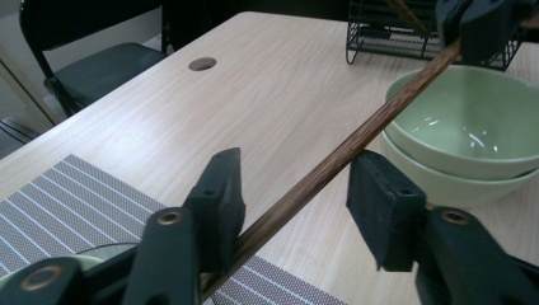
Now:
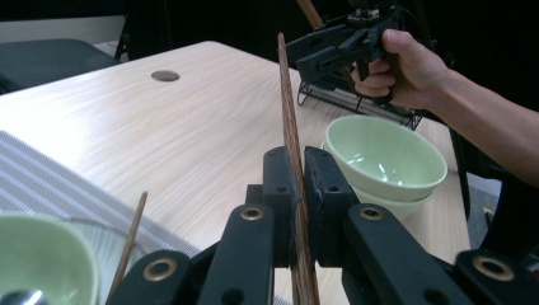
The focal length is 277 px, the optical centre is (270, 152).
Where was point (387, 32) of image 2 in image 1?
out of view
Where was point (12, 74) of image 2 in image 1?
[85, 89]
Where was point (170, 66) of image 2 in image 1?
[207, 51]
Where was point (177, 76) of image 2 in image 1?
[214, 61]
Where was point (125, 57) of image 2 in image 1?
[170, 49]
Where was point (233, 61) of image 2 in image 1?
[269, 29]
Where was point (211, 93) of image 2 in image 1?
[250, 72]
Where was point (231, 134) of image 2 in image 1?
[277, 115]
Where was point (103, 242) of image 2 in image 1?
hidden
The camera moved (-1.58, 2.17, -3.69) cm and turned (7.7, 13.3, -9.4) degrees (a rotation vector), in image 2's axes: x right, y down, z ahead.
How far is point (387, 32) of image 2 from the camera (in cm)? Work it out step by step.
Same point in image 1: out of view, so can't triangulate
Depth by eye: about 27.5 cm
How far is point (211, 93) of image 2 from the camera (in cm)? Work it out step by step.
Same point in image 1: (250, 72)
Lens distortion: small
Without the rotation = (250, 72) rotated by (-7.7, -13.3, 9.4) degrees = (196, 101)
Parallax in x = 196 - 211 = -15 px
Pixels from centre = 196 - 270 = -74 px
Depth = (focal length * move right - pixels from centre * move ahead) / parallax = (277 * (-1.58) - (-74) * (-3.69)) / (-15) = (-437.66 - 273.06) / (-15) = -710.72 / (-15) = 47.4 cm
